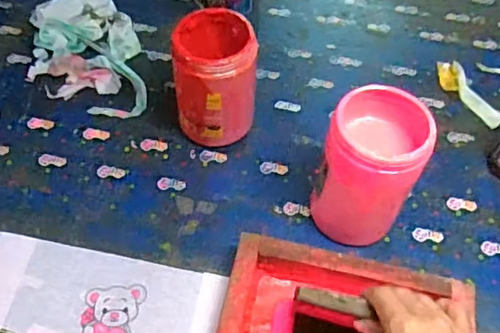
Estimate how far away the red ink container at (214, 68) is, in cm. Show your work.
Opposite edges: (214, 7), (214, 146)
Physical size ~ 16.6 cm
Apparent size = 146 - 7 = 139 px
Focal length ~ 540 px
Depth = focal length * physical size / apparent size = 540 * 16.6 / 139 = 64.5 cm
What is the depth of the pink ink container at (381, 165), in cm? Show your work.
Opposite edges: (393, 86), (354, 246)
Physical size ~ 16.9 cm
Apparent size = sqrt((393 - 354)**2 + (246 - 86)**2) = 165 px
Depth = focal length * physical size / apparent size = 540 * 16.9 / 165 = 55.3 cm
